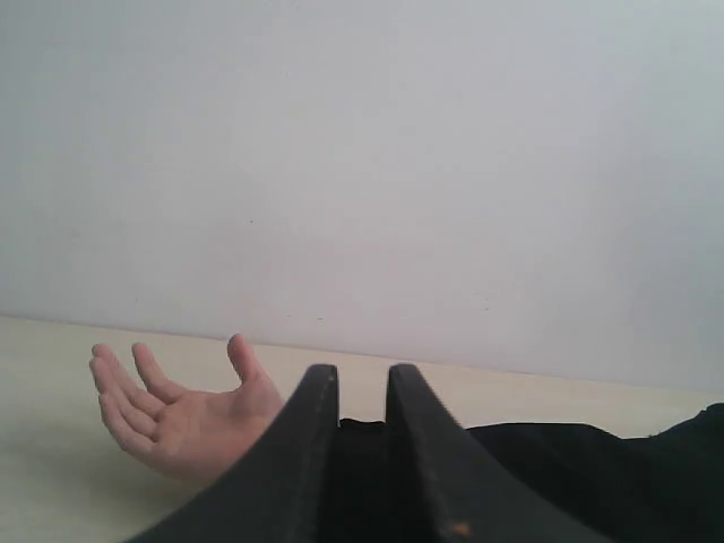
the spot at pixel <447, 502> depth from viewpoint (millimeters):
68
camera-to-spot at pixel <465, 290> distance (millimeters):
693
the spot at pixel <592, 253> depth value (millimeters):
662
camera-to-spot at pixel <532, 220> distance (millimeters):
659
